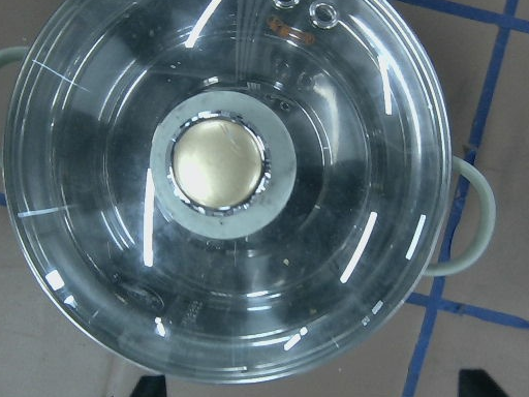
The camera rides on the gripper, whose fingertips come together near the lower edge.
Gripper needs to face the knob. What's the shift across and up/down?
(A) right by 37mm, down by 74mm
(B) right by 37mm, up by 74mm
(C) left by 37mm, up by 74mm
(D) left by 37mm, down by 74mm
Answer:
C
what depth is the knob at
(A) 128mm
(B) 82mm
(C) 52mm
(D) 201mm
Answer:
D
